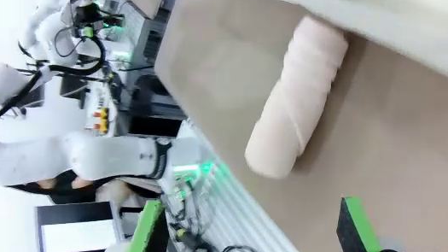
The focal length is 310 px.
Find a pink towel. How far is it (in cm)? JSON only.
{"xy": [295, 97], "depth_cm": 38.0}
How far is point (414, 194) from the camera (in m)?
0.311
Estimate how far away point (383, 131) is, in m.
0.350
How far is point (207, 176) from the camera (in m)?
0.895
